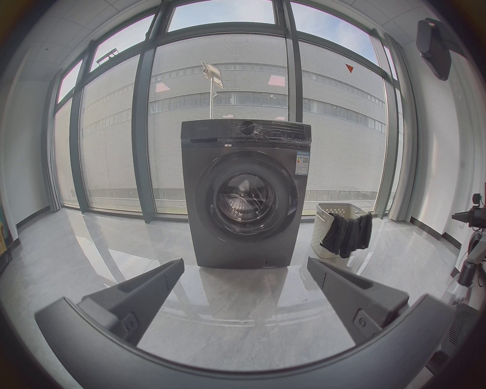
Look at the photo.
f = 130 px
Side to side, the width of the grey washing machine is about 577 millimeters.
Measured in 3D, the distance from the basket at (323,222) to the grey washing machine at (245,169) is 644 millimeters.
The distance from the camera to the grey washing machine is 570 millimeters.
